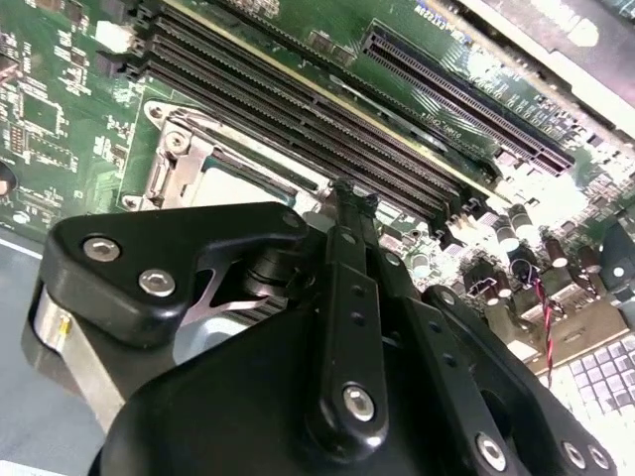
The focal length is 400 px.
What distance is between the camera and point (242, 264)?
0.349ft

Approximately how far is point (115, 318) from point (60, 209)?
0.559 ft

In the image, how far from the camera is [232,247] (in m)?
0.095

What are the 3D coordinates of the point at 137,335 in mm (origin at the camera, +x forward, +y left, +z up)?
(69, 31, -18)

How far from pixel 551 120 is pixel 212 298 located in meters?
0.134

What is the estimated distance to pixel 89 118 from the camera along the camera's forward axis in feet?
0.542

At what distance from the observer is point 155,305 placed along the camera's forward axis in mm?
68

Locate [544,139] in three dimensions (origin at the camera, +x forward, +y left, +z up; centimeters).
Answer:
(13.9, -8.2, 3.5)

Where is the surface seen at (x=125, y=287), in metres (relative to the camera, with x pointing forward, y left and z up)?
(0.068, 0.033, -0.009)

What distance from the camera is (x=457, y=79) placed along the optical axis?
13.1 centimetres

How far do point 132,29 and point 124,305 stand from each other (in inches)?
4.11

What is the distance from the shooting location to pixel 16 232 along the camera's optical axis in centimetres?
22.0

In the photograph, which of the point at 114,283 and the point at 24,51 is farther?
the point at 24,51

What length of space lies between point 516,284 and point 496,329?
2.6 centimetres

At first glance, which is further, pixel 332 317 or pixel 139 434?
pixel 332 317

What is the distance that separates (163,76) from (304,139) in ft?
0.188

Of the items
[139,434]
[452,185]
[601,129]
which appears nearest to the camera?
[139,434]

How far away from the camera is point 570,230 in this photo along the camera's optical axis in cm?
17.5

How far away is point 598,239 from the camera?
176mm

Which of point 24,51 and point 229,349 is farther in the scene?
point 24,51

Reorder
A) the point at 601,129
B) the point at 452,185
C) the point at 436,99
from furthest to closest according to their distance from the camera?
1. the point at 452,185
2. the point at 436,99
3. the point at 601,129

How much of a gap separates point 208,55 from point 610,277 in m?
0.194

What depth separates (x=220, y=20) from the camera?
11.0cm
